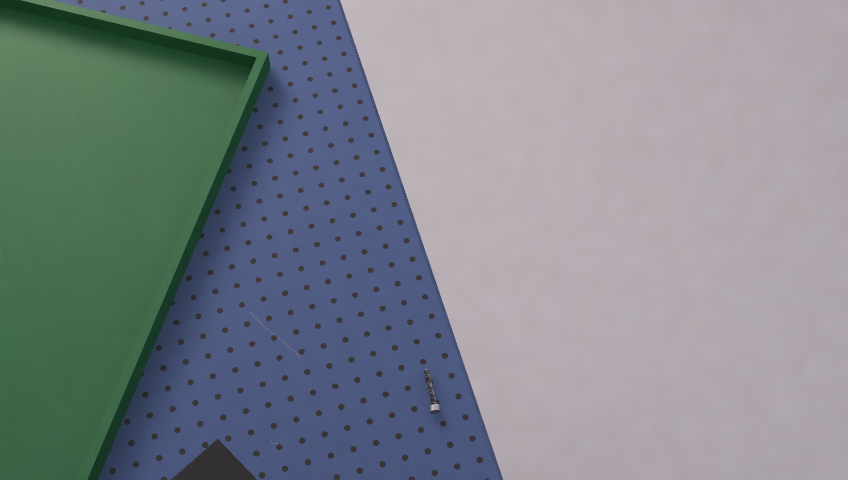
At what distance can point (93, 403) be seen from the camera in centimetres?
66.7

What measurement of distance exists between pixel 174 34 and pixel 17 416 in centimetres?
23.0

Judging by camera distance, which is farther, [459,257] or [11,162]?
[459,257]

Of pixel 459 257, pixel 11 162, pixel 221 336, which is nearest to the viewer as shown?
pixel 221 336

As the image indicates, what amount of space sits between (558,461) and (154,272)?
83.8cm

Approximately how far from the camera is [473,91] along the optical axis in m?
1.684

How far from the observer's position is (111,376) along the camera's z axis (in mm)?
674

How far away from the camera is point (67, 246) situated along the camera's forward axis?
70.8 cm

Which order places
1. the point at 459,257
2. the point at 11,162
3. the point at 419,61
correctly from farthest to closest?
the point at 419,61 → the point at 459,257 → the point at 11,162

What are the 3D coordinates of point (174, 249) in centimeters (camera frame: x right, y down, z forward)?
(-13.0, 0.5, 70.7)

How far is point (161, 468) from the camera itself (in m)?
0.654

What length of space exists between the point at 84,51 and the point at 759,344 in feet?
3.190

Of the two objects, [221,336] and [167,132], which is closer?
[221,336]

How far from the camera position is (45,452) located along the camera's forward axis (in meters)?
0.655

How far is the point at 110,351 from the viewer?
0.680 m

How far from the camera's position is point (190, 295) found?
698 mm

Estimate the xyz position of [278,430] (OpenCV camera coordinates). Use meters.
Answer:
(-0.071, 0.093, 0.663)

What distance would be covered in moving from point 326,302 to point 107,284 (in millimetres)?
113

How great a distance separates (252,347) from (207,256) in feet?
0.191

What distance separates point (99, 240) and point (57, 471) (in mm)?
126

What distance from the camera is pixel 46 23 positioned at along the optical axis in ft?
2.546

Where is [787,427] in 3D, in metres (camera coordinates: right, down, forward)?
(0.396, 0.204, 1.476)
